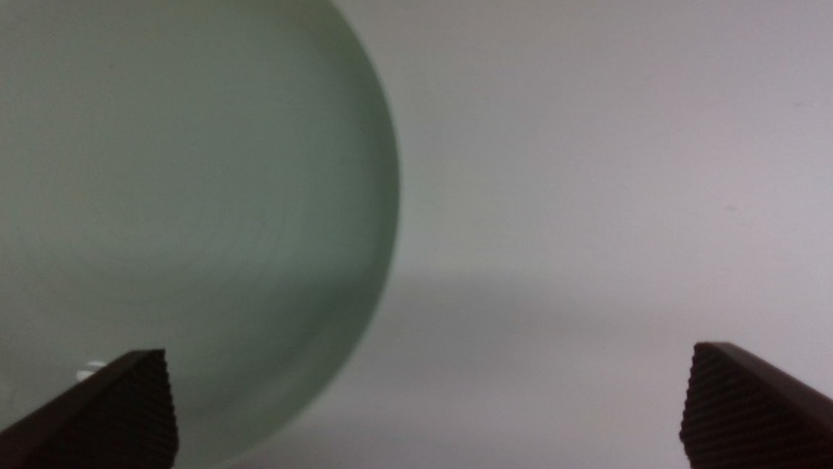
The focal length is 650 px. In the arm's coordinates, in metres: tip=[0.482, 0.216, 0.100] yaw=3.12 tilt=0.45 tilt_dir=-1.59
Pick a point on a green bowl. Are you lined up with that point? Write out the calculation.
Green bowl: pixel (133, 208)
Spot straight below the gripper: (423, 350)
Gap right in the image ≈ -0.103 m
Gap up in the image ≈ 0.049 m
Image right, in the arm's axes = (cos(yaw), sin(yaw)) = (cos(3.12), sin(3.12)) = (-1.000, 0.022)
Image up, in the arm's axes = (-sin(yaw), cos(yaw)) = (-0.022, -1.000)
Move = gap right * image right + gap up * image up = -0.103 * (-1.000, 0.022) + 0.049 * (-0.022, -1.000) = (0.102, -0.051) m
Target = tip + move = (0.482, 0.216) + (0.102, -0.051) = (0.584, 0.165) m
Length of the move = sqrt(0.102^2 + (-0.051)^2) = 0.114 m
Lined up (within 0.02 m)? 0.114 >= 0.02, so no
